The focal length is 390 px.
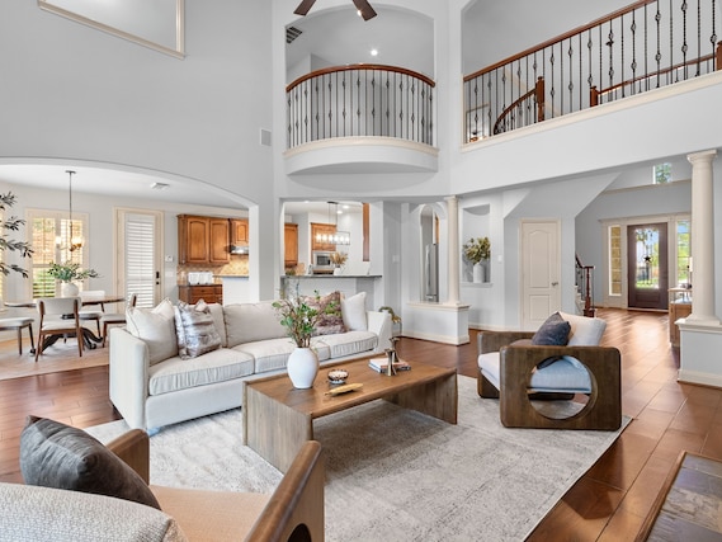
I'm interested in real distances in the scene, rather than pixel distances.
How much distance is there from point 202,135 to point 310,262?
5755 mm

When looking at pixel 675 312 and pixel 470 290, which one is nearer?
pixel 675 312

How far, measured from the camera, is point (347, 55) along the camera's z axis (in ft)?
24.8

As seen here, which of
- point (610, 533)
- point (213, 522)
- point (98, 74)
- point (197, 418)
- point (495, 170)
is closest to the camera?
point (213, 522)

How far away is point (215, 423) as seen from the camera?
302 cm

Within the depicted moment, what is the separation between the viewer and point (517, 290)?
7.31 metres

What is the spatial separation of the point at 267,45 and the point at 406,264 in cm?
419

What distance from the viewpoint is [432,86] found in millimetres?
5947

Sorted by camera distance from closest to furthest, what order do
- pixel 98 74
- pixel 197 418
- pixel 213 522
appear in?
pixel 213 522 → pixel 197 418 → pixel 98 74

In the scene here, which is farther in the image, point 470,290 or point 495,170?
point 470,290

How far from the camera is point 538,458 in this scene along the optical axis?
97.6 inches

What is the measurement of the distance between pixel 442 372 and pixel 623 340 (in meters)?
4.95

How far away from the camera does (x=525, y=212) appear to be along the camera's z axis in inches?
284

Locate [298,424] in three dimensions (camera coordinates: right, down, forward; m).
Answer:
(-0.35, 0.86, 2.18)

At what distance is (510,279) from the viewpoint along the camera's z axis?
7.34 meters

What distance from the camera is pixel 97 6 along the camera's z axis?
433 centimetres

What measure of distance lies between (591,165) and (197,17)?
522 centimetres

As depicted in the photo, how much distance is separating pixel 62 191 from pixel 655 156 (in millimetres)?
8988

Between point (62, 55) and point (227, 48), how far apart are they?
6.70 feet

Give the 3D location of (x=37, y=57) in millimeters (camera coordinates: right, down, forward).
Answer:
(-3227, -2124, 3845)

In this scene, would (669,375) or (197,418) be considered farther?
(669,375)

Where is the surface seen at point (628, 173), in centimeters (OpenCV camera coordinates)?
(662, -242, 987)

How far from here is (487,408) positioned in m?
3.34
